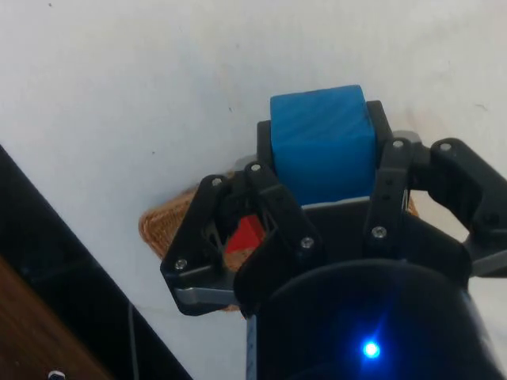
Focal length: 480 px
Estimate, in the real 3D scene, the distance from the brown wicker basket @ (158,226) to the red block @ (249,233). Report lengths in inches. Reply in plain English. Best guess: 4.5 inches.
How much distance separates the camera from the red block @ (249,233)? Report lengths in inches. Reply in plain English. Roughly 21.2 inches.
